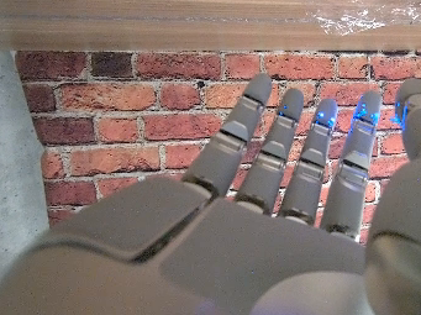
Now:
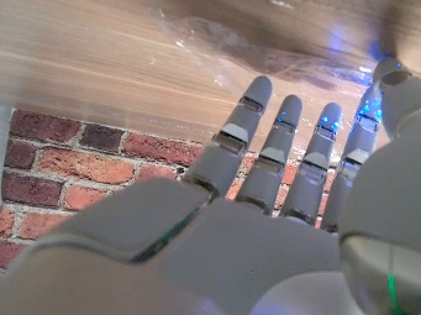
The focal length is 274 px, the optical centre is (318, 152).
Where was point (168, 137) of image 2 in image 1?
[178, 51]
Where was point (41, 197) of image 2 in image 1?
[77, 135]
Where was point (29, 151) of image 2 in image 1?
[46, 92]
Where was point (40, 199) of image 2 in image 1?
[77, 137]
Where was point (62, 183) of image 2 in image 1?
[91, 118]
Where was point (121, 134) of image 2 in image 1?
[130, 56]
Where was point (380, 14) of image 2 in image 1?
out of view
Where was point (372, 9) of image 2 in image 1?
out of view
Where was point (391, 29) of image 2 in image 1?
out of view
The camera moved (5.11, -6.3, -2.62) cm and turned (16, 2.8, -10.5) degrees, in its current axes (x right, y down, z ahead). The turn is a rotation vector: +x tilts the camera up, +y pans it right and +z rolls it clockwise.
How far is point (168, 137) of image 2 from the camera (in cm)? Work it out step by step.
Same point in image 1: (178, 51)
Lens distortion: small, but non-square pixels can throw off triangulation
Depth by eye: about 71.4 cm
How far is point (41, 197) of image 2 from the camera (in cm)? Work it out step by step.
Same point in image 1: (77, 135)
Lens distortion: small, but non-square pixels can throw off triangulation
Depth by eye: about 63.8 cm
